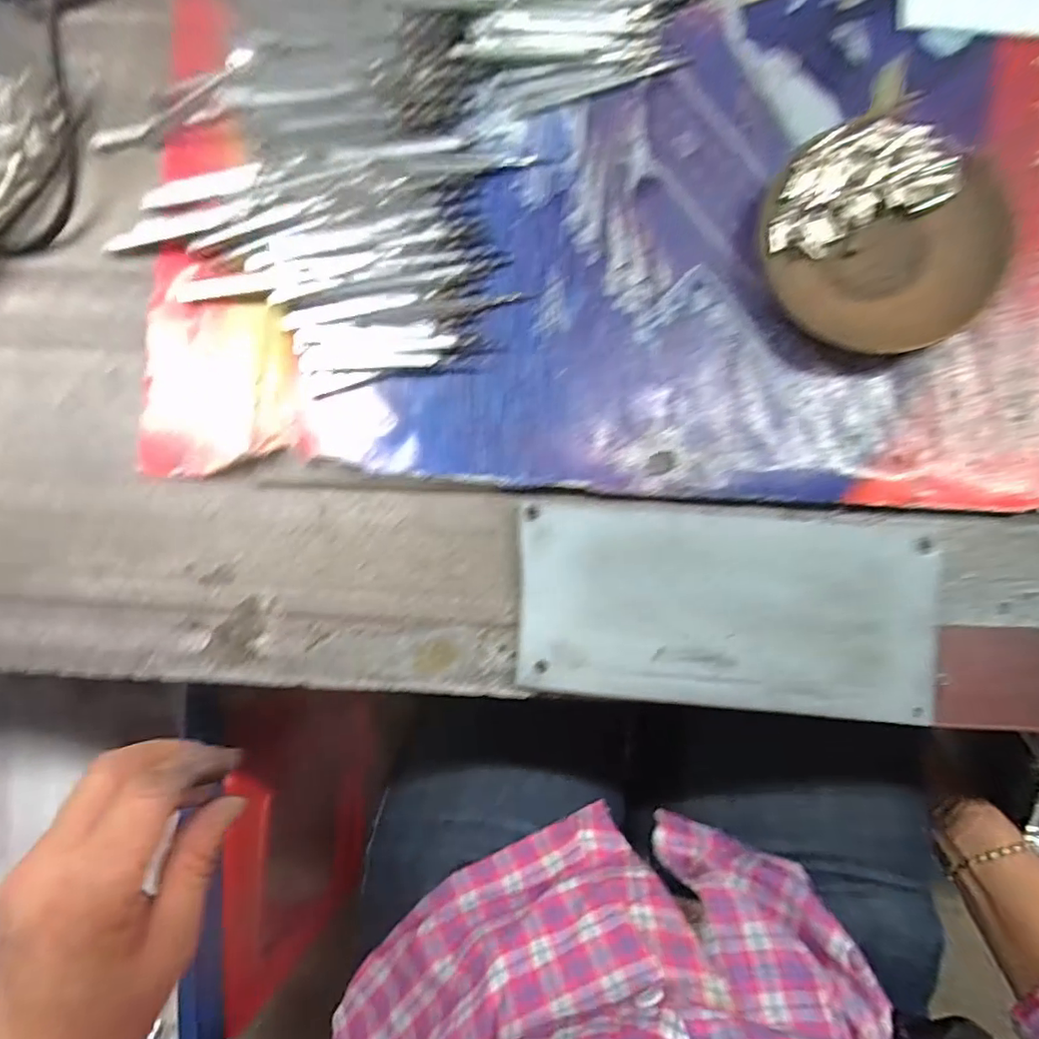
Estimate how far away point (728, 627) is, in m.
0.276
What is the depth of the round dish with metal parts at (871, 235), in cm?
27.8
